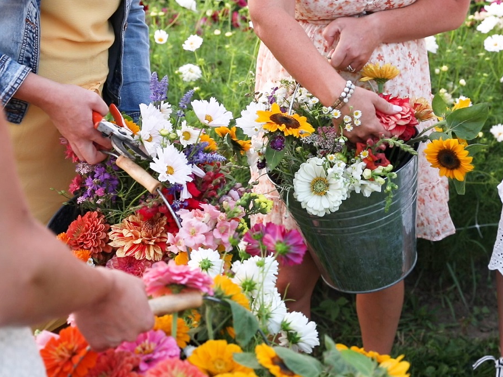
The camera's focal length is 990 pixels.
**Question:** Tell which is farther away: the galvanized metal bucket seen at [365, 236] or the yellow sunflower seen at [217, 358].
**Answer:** The galvanized metal bucket

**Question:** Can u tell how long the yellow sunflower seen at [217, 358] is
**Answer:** 0.09 meters

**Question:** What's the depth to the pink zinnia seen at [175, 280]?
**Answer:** 1.34 meters

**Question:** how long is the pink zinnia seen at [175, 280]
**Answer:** 0.09 meters

